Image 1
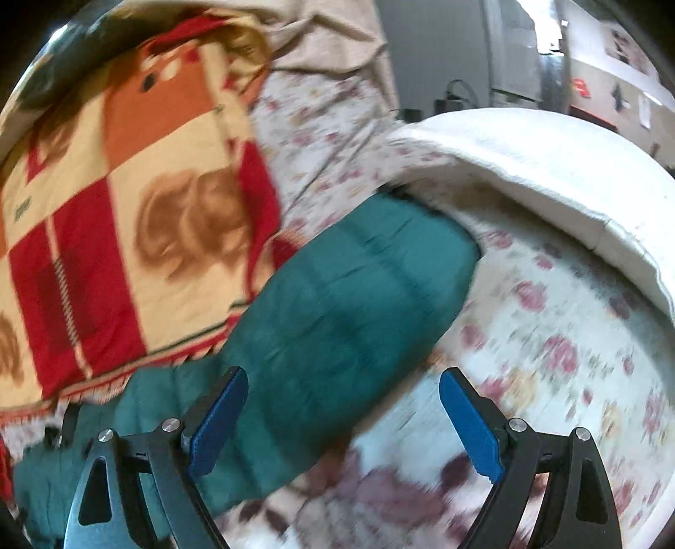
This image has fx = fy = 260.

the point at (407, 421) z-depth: 15.3 cm
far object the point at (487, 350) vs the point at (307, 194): The point at (307, 194)
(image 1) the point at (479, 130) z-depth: 15.6 cm
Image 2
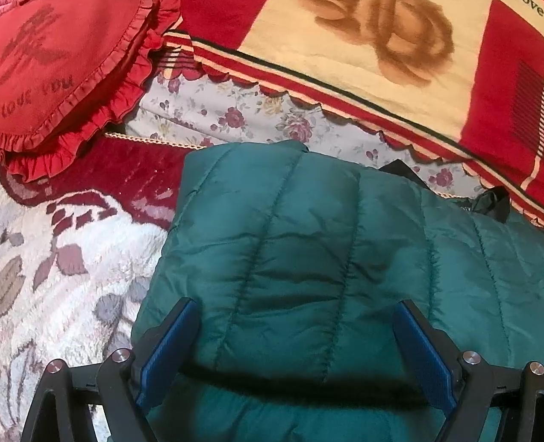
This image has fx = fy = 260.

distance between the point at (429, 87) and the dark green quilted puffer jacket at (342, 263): 24.7 cm
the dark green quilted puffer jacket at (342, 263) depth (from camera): 12.5 cm
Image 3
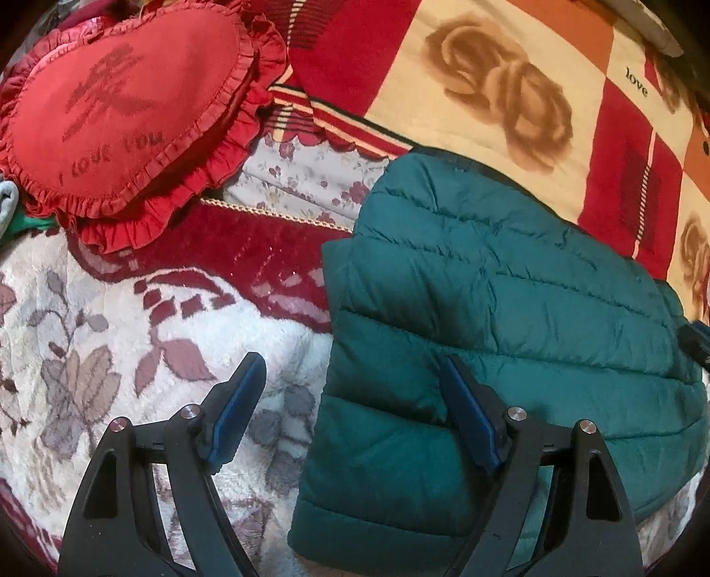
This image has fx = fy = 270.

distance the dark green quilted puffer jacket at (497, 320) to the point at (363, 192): 20.7 cm
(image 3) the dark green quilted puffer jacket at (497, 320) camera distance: 11.2 cm
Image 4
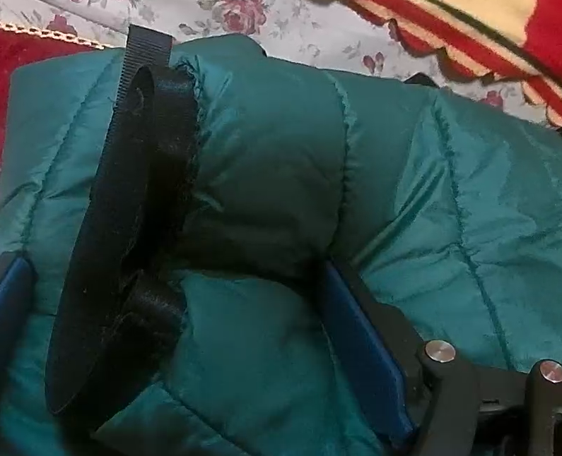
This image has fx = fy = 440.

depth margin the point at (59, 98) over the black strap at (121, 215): 3.5 cm
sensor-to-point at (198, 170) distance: 9.4 cm
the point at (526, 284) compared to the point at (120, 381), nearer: The point at (120, 381)
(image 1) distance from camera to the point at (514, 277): 17.9 cm
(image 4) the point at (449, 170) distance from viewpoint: 13.3 cm
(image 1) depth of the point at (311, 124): 31.7 cm
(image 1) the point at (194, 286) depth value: 27.4 cm
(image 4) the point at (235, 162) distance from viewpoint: 9.8 cm
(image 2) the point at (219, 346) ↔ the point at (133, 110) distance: 33.1 cm
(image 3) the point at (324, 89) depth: 23.0 cm
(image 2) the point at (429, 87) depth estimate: 23.1 cm
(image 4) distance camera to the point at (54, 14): 21.4 cm
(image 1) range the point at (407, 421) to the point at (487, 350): 7.2 cm
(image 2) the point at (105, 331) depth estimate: 13.2 cm
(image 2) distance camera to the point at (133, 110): 30.2 cm
